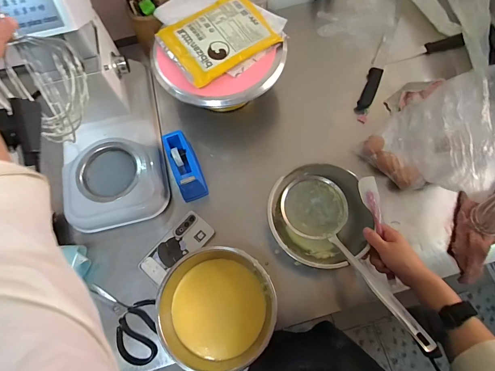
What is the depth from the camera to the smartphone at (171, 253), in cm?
64.6
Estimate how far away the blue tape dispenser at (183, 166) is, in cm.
66.9
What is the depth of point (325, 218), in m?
0.505
